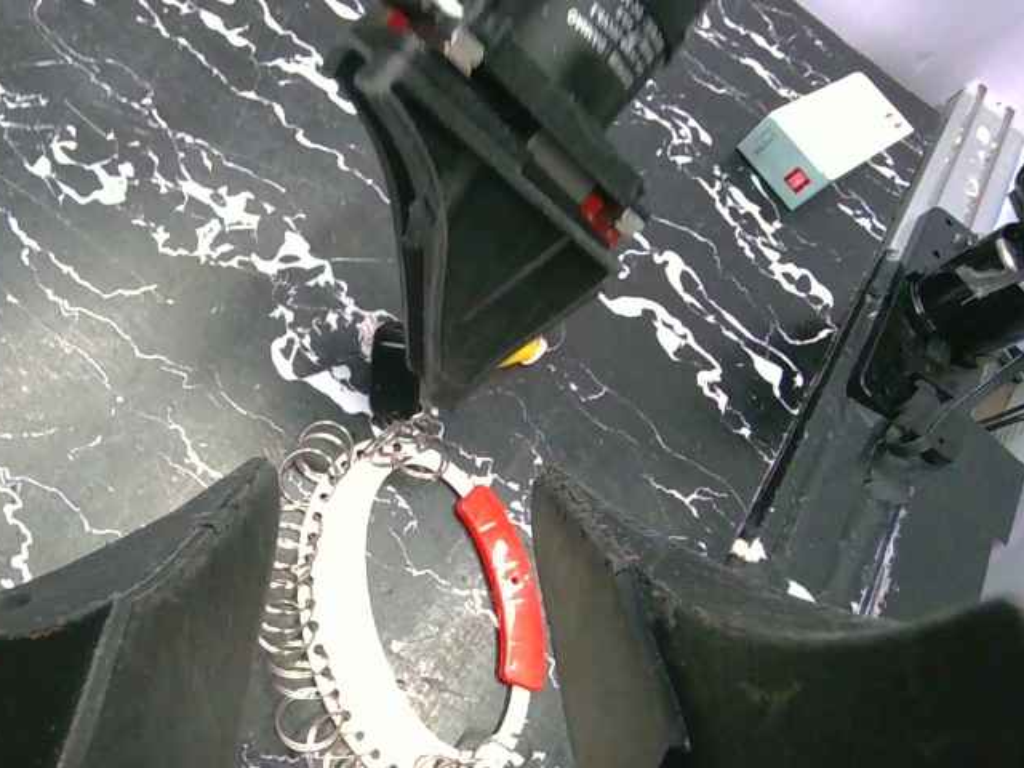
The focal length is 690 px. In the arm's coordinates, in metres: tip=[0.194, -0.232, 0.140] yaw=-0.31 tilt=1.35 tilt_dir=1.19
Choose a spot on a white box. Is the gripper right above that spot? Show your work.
White box: pixel (818, 136)
Spot straight below the gripper: (304, 582)
Error right in the picture ~ 0.292 m
Error up in the picture ~ 0.278 m
Picture right, in the arm's axes = (cos(yaw), sin(yaw)) = (cos(-0.31), sin(-0.31)) = (0.952, -0.305)
Picture up, in the arm's axes = (-sin(yaw), cos(yaw)) = (0.305, 0.952)
Move = error right * picture right + error up * picture up = 0.292 * (0.952, -0.305) + 0.278 * (0.305, 0.952) = (0.363, 0.176) m
New position = tip + move = (0.194, -0.232) + (0.363, 0.176) = (0.557, -0.056) m
Length of the move = sqrt(0.363**2 + 0.176**2) = 0.403 m
Lined up (within 0.02 m)? 0.403 >= 0.02, so no
